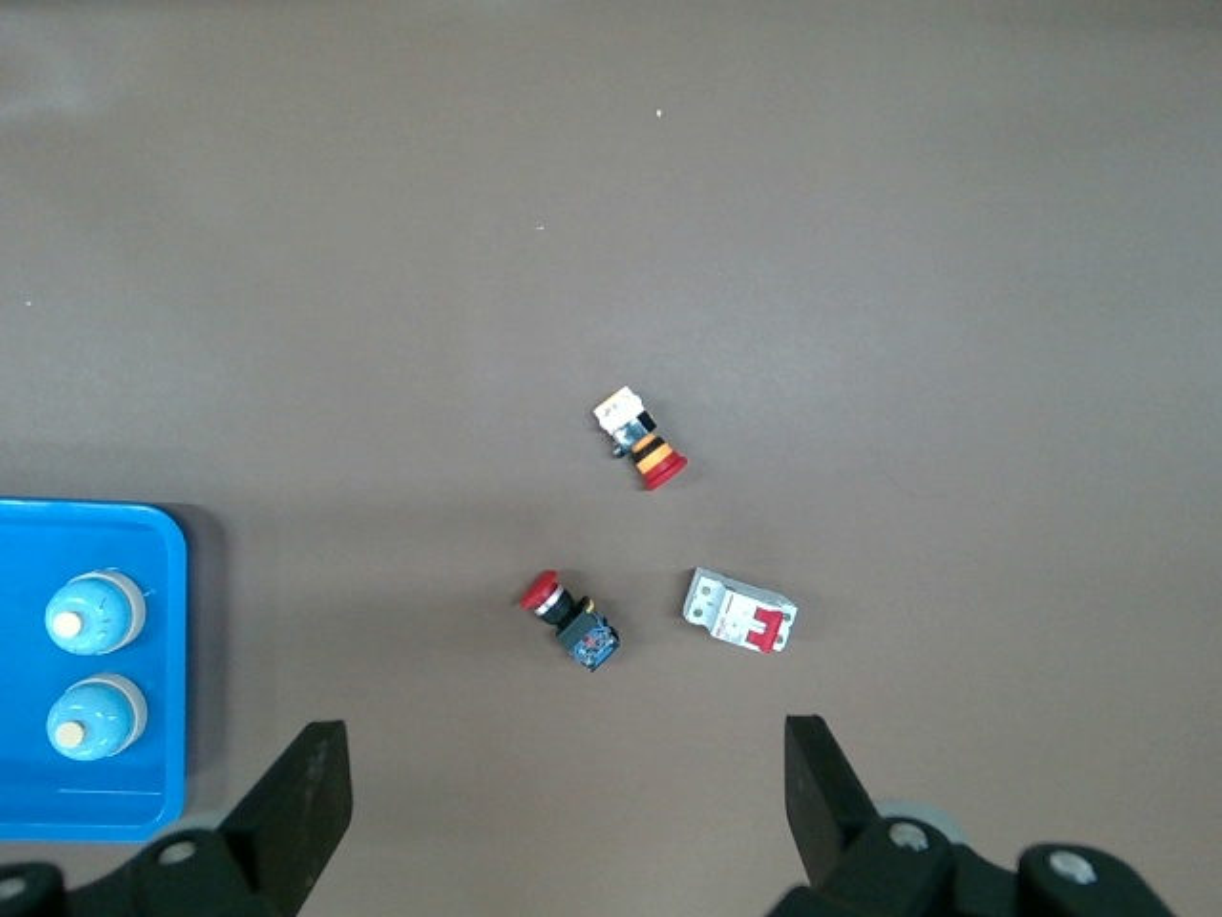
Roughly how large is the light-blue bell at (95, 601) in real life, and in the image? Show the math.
Actual size ≈ 6.2 cm
Edge pixels: (95, 572), (95, 654)
Apparent size = 654 - 572 = 82 px
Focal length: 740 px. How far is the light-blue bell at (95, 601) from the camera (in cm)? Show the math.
Distance from the camera = focal length · actual size / apparent size = 740 · 6.2 / 82 = 56.0 cm
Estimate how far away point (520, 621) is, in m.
0.59
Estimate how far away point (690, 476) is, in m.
0.59
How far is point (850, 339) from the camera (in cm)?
58.0
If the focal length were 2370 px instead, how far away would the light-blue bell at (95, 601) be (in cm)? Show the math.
Distance from the camera = focal length · actual size / apparent size = 2370 · 6.2 / 82 = 179.2 cm
